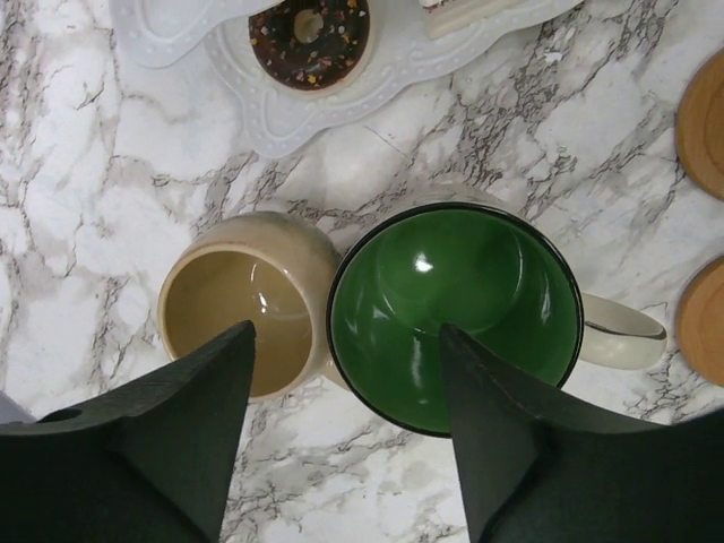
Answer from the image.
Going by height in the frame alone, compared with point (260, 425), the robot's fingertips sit higher.
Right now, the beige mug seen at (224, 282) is 150 millimetres from the gripper tips.
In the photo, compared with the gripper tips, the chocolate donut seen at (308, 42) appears higher.
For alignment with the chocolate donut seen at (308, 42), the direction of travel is left.
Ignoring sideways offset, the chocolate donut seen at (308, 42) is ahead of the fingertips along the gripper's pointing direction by 164 millimetres.
